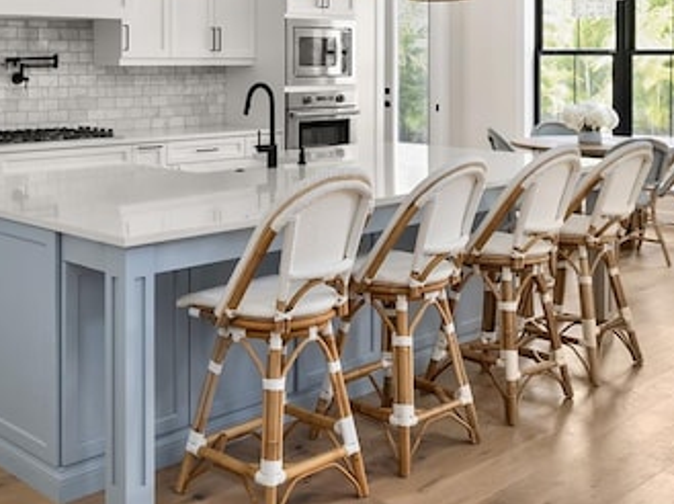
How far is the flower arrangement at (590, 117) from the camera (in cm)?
660.5
